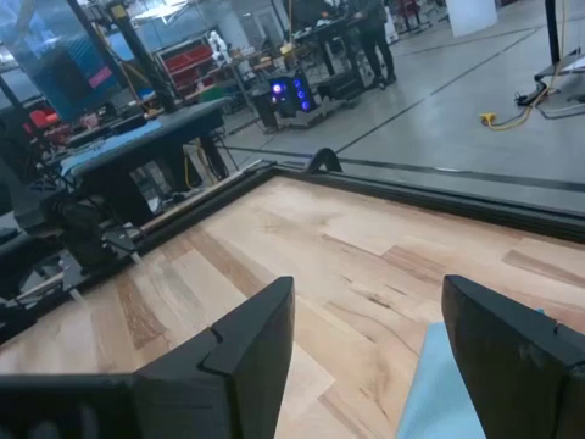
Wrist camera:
Which of these two is further from the camera: pixel (x=191, y=48), pixel (x=436, y=139)?
Answer: pixel (x=191, y=48)
Please report the distance between the lens and pixel (x=230, y=48). Give it in inches. Roughly is fine. Digits only.
Answer: 199
which is nearer, pixel (x=361, y=270) or pixel (x=289, y=234)
Answer: pixel (x=361, y=270)
